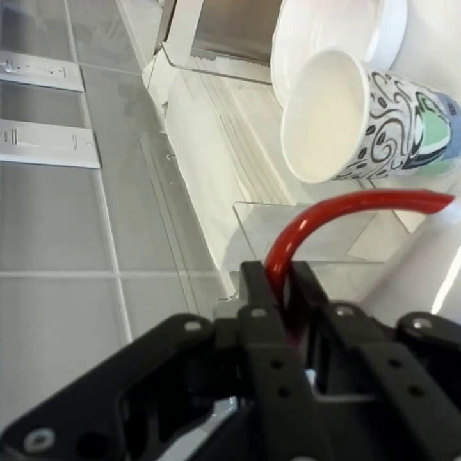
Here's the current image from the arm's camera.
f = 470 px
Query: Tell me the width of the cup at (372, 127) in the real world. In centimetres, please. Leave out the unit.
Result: 6.9
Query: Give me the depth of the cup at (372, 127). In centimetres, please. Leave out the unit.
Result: 27.7
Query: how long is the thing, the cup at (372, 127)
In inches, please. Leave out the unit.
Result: 4.9
